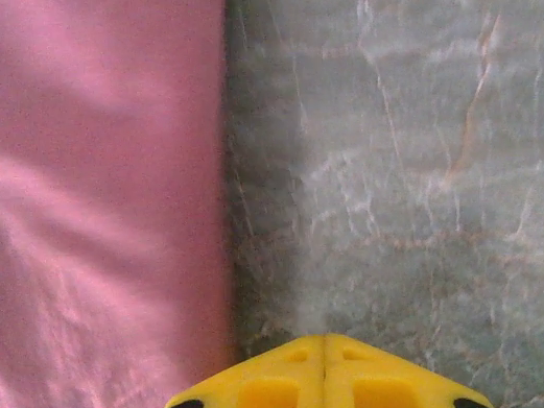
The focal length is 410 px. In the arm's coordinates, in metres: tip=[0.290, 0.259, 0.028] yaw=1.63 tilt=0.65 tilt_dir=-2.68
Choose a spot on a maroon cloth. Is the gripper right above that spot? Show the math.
Maroon cloth: pixel (109, 277)
Where the gripper would land: (337, 346)
Offset right in the picture ~ -0.065 m
Offset up in the picture ~ 0.016 m
Picture right, in the arm's axes = (cos(yaw), sin(yaw)) = (cos(1.63), sin(1.63)) = (-0.059, 0.998)
Picture up, in the arm's axes = (-sin(yaw), cos(yaw)) = (-0.998, -0.059)
Move = offset right * picture right + offset up * picture up = -0.065 * (-0.059, 0.998) + 0.016 * (-0.998, -0.059) = (-0.012, -0.066) m
New position = tip + move = (0.290, 0.259) + (-0.012, -0.066) = (0.278, 0.193) m
Distance to move = sqrt((-0.012)**2 + (-0.066)**2) = 0.067 m
Lined up (within 0.02 m)? 0.067 >= 0.02, so no
